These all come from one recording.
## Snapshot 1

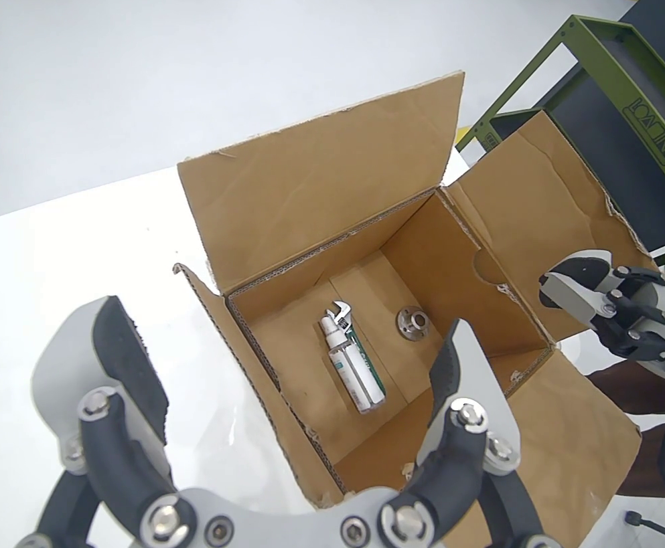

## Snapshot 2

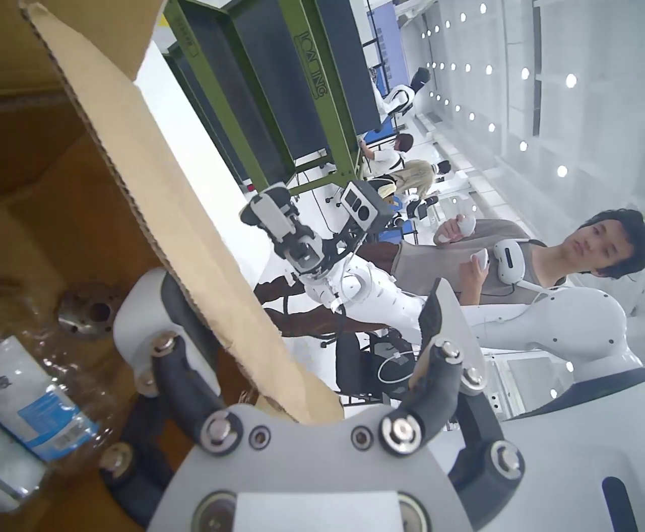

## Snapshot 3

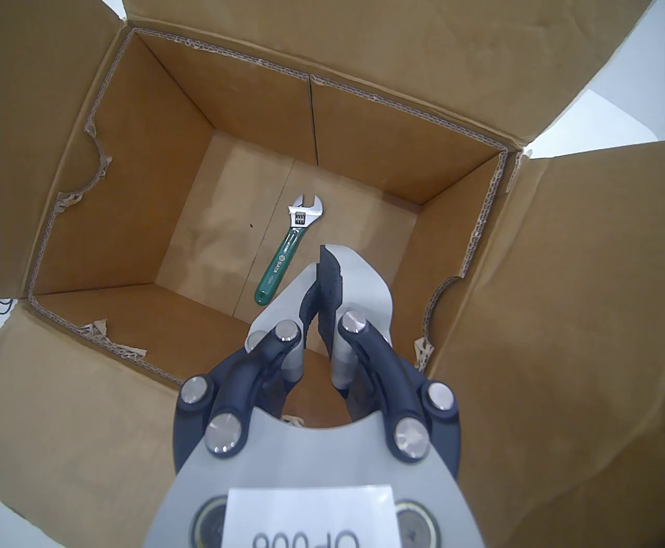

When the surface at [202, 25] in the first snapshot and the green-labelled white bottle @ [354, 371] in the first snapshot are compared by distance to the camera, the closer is the green-labelled white bottle @ [354, 371] in the first snapshot.
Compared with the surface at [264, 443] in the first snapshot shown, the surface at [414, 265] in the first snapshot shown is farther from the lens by 5.1 inches.
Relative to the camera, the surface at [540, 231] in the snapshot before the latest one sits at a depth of 142.4 inches.
